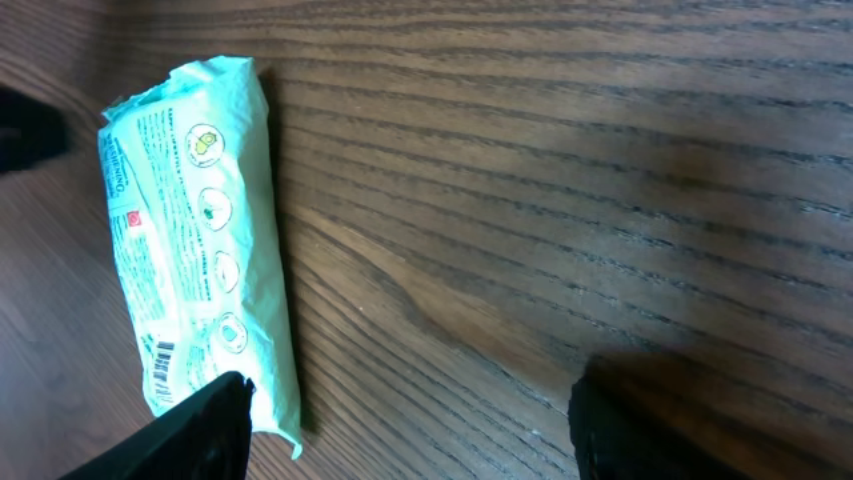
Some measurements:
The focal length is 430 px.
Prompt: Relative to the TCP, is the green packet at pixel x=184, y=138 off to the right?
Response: No.

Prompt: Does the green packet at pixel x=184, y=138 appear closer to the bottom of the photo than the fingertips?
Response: No.

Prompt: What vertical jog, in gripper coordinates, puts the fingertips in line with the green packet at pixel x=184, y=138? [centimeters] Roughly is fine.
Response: Up 4 cm.

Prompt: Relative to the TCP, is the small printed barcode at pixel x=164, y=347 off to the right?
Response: No.

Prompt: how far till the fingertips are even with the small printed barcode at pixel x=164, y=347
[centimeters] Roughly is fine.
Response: 5 cm.

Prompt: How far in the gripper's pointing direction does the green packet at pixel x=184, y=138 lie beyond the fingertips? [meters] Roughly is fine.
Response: 0.06 m.

